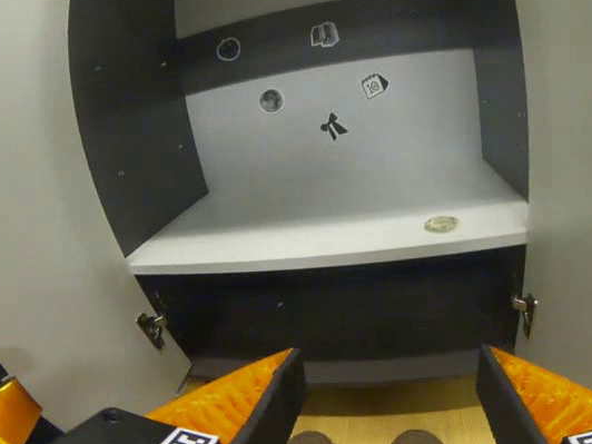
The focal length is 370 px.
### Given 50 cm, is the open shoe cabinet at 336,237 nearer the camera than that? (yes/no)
yes

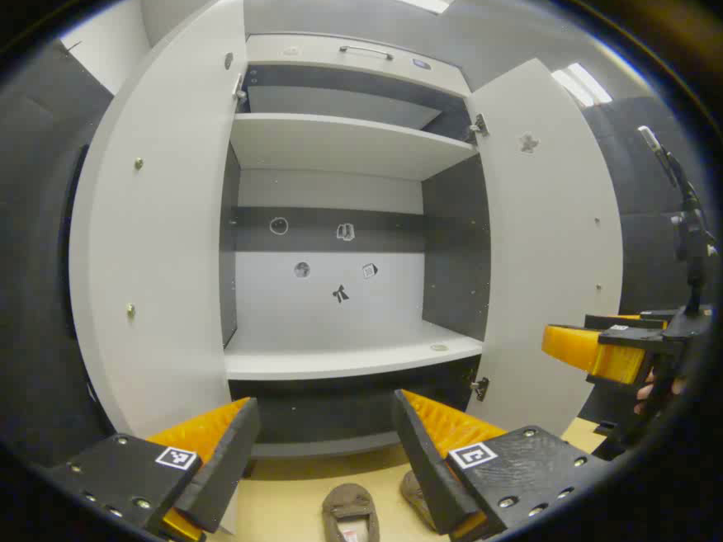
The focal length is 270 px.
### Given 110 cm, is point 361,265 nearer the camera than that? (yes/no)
yes

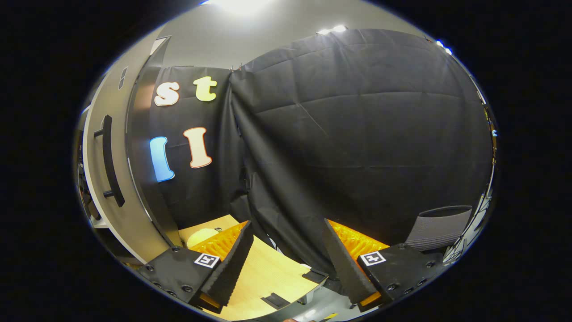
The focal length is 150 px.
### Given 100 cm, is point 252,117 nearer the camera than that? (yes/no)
yes

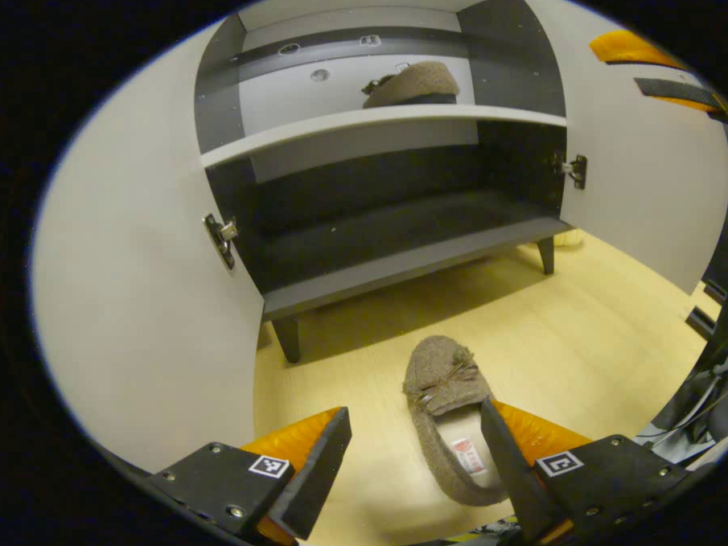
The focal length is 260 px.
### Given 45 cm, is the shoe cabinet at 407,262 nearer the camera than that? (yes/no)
yes

